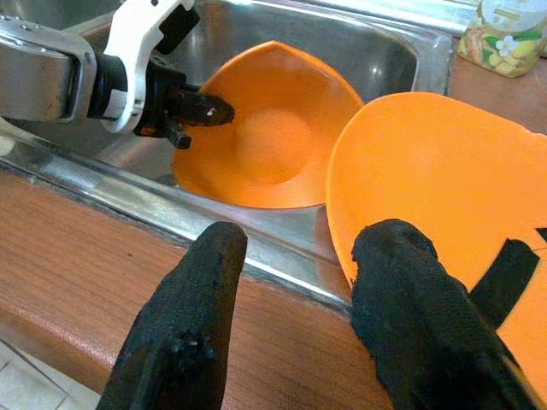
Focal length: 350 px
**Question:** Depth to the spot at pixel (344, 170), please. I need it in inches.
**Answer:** The camera is 7.3 in from the spot at pixel (344, 170).

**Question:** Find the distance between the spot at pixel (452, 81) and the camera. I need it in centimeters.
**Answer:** The camera is 34.4 cm from the spot at pixel (452, 81).

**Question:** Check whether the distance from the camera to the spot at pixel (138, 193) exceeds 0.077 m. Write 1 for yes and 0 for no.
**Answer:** 1

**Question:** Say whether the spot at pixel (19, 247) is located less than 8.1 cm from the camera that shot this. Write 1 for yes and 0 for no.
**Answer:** 0

